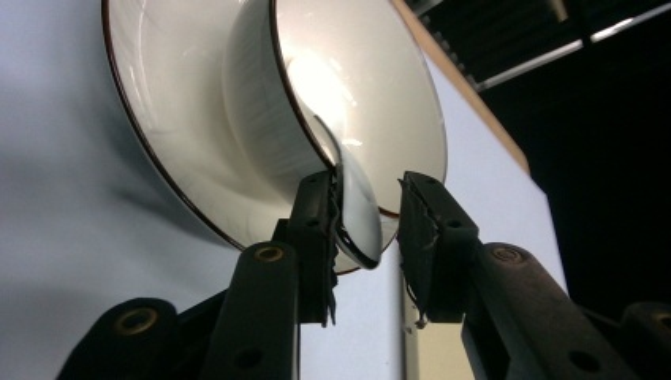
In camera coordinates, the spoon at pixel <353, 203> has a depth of 8.4 centimetres.
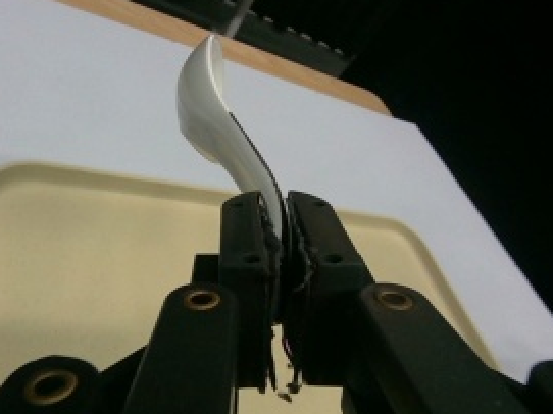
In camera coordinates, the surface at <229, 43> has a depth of 56.8 centimetres.
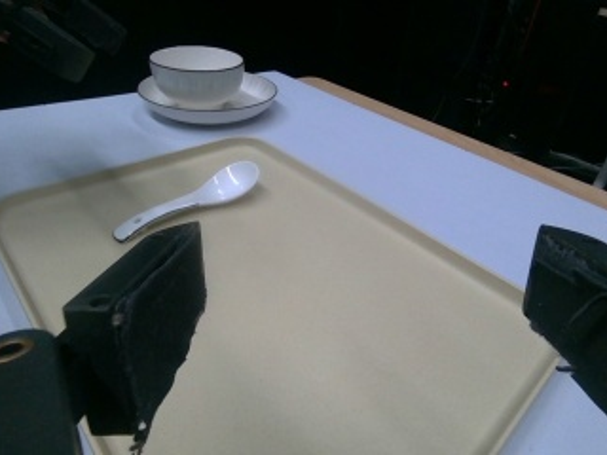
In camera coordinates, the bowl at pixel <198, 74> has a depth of 47.9 centimetres.
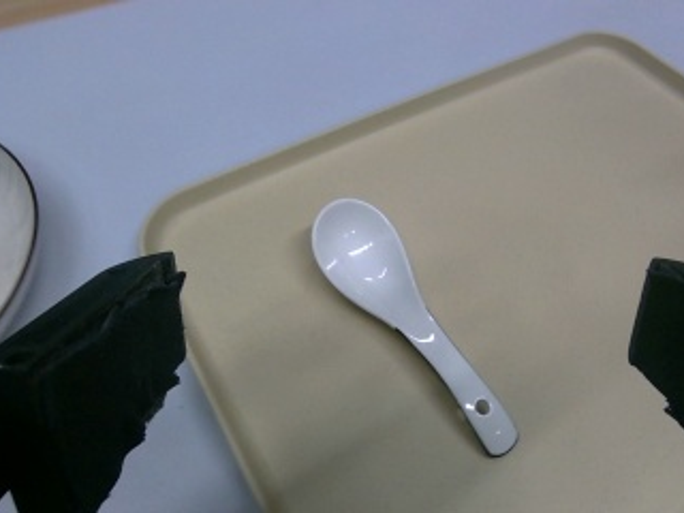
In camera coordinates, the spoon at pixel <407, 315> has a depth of 22.0 centimetres.
